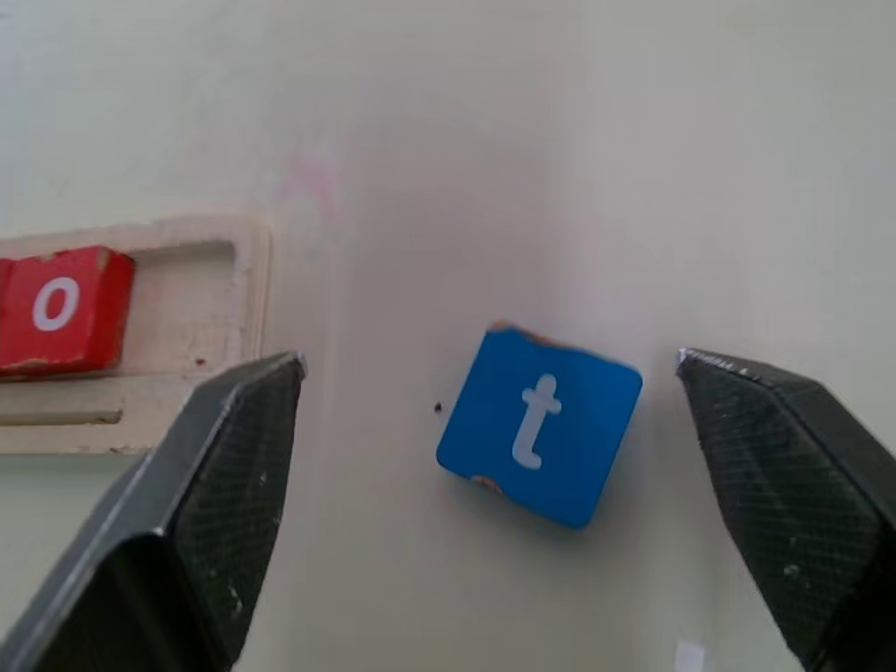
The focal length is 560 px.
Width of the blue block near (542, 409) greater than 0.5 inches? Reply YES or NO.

YES

